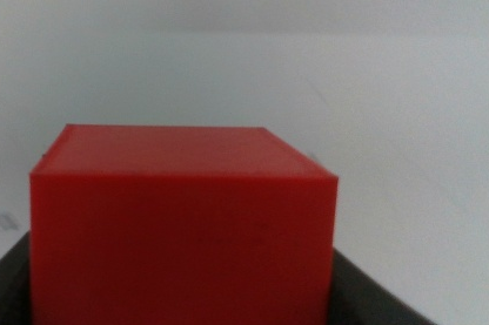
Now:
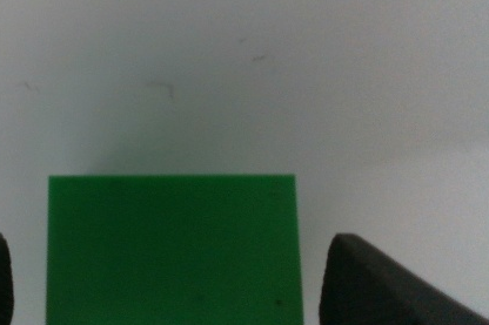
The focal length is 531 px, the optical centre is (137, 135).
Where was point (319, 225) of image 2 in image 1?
out of view
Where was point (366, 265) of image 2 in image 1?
on the gripper
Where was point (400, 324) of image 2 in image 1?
on the gripper
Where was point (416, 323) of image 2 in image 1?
on the gripper
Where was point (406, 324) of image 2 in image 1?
on the gripper
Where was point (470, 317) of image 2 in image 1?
on the gripper
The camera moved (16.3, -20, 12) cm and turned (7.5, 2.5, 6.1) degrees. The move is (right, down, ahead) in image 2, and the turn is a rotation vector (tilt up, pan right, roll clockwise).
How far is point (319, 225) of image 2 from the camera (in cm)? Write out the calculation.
Same point in image 1: out of view, so can't triangulate
Estimated depth ~ 17.0 cm
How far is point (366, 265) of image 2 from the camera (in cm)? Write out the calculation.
Same point in image 1: it moves with the camera, so can't triangulate
Estimated depth ~ 10.0 cm
